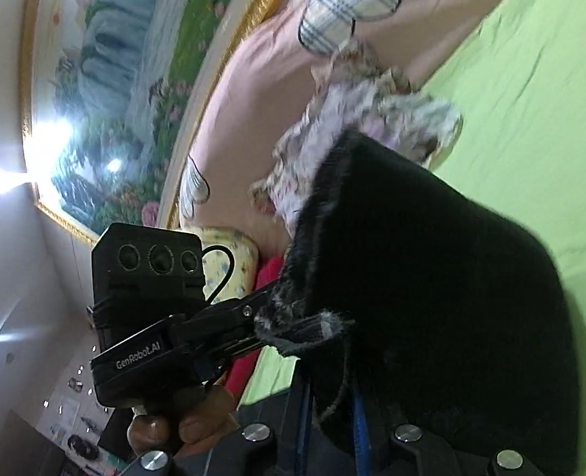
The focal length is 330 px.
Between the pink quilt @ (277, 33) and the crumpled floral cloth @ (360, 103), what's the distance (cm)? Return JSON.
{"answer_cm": 25.2}
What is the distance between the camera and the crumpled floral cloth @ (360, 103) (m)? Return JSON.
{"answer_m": 0.512}
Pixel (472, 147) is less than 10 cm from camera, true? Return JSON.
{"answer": false}
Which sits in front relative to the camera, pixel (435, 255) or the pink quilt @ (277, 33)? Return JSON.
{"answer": "pixel (435, 255)"}
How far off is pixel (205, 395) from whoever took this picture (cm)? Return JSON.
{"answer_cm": 17.7}
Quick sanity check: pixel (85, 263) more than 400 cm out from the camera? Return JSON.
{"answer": false}
